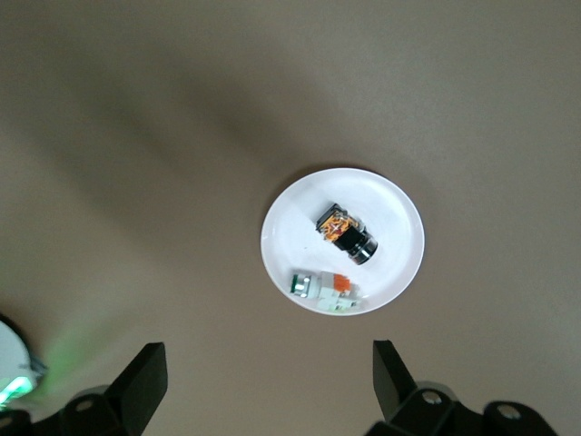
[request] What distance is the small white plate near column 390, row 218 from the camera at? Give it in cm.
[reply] 39.7 centimeters.
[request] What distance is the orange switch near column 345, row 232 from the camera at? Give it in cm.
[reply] 38.0 centimeters.
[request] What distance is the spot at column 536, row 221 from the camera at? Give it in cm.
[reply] 38.7 centimeters.
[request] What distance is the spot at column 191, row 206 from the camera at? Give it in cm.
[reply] 42.0 centimeters.
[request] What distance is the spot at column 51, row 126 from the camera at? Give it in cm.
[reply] 40.1 centimeters.
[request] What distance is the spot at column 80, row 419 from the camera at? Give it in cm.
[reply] 9.7 centimeters.
